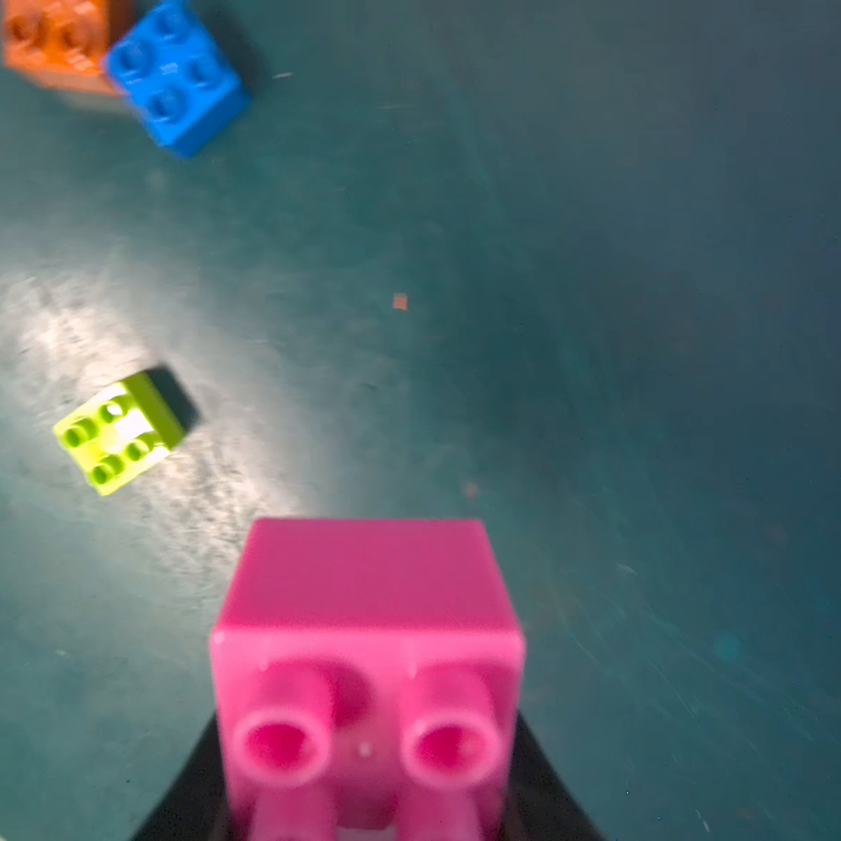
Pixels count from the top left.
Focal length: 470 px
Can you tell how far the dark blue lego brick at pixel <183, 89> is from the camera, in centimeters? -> 15.7 cm
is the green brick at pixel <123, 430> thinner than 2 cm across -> no
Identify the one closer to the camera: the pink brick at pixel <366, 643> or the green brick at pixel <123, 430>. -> the pink brick
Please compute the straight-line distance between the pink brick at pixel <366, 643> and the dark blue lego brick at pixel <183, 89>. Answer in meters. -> 0.171 m
